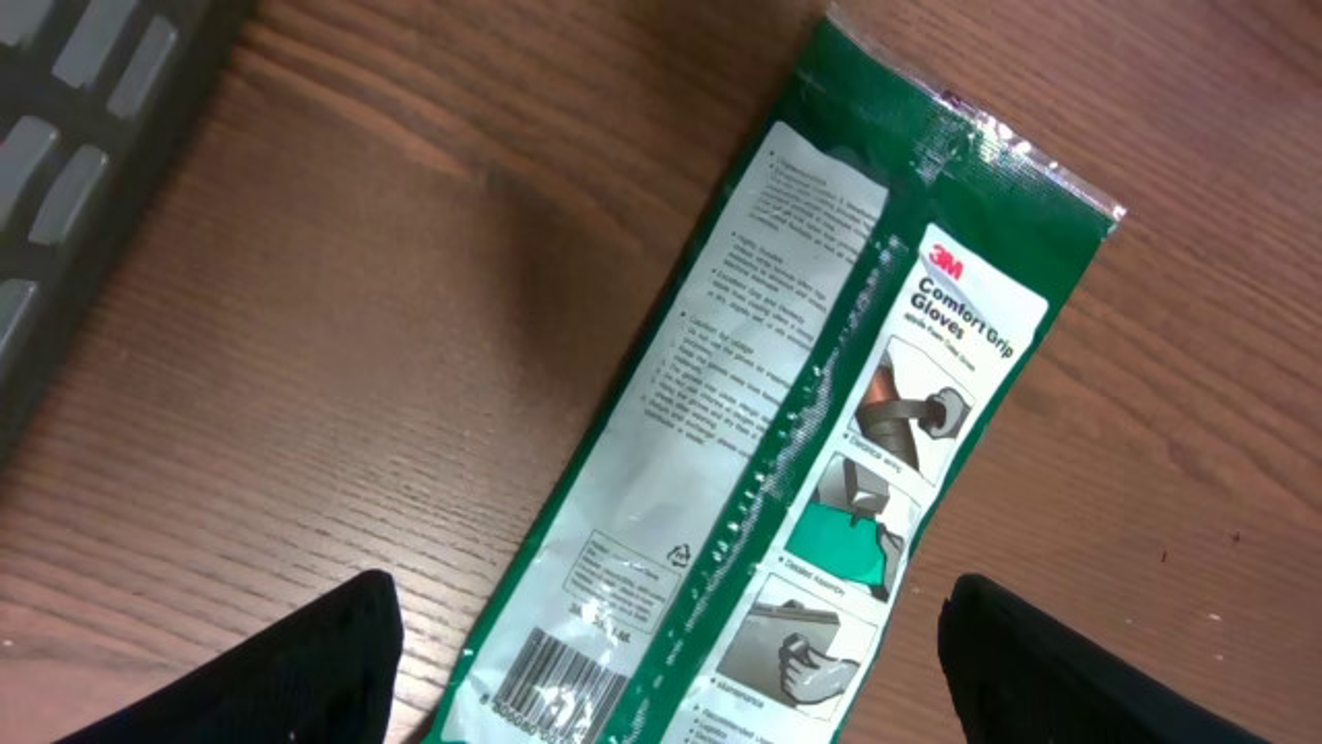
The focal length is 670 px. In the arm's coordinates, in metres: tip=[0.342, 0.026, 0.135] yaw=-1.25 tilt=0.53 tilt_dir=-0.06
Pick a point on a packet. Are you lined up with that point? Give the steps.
Packet: pixel (897, 238)
Going straight down, the gripper lands at: (579, 484)
Gap right in the image ≈ 0.113 m
Gap up in the image ≈ 0.087 m
Image right, in the arm's axes = (cos(yaw), sin(yaw)) = (cos(-1.25), sin(-1.25)) = (0.315, -0.949)
Image up, in the arm's axes = (-sin(yaw), cos(yaw)) = (0.949, 0.315)
Move = gap right × image right + gap up × image up = 0.113 × (0.315, -0.949) + 0.087 × (0.949, 0.315) = (0.118, -0.080) m
New position = tip + move = (0.342, 0.026) + (0.118, -0.080) = (0.460, -0.054) m
Distance to move = √(0.118² + (-0.080)²) = 0.143 m
Lined up (within 0.02 m)? 0.143 ≥ 0.02, so no
